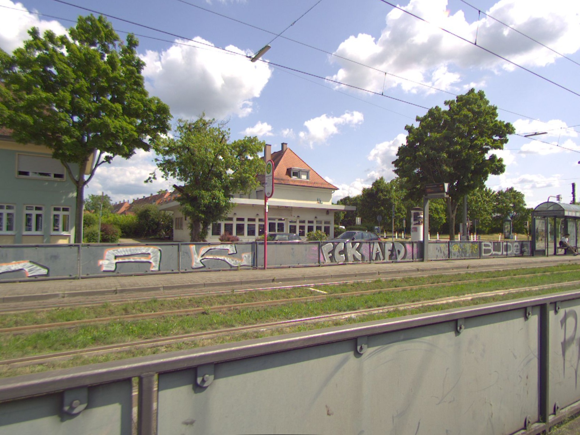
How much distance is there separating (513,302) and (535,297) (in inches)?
31.9

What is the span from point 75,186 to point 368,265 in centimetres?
1636

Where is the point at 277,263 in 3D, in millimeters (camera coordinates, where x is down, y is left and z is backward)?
(1539, 430, -12328)

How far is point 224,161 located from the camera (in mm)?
23039

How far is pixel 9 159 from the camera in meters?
20.6

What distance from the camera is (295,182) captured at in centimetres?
4222

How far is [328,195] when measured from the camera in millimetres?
45479

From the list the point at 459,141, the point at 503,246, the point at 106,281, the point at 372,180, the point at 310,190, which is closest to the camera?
the point at 106,281

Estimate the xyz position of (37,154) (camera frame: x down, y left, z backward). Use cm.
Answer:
(-367, 1538, -2134)

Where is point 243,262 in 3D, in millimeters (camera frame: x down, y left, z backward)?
(1415, 1533, -11588)

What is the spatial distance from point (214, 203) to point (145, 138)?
5924mm

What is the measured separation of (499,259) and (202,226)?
58.0 feet

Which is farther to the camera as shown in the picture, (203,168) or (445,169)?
(445,169)

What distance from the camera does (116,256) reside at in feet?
31.2

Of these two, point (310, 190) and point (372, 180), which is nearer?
point (310, 190)

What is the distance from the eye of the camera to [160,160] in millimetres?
24104

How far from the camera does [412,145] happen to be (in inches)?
1254

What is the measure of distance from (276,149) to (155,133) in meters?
28.0

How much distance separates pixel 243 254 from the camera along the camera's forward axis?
456 inches

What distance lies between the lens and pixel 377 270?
12124mm

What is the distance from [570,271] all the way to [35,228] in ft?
87.9

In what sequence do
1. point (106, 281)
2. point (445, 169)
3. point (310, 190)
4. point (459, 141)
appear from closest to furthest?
point (106, 281) < point (459, 141) < point (445, 169) < point (310, 190)

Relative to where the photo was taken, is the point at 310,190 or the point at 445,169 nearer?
the point at 445,169
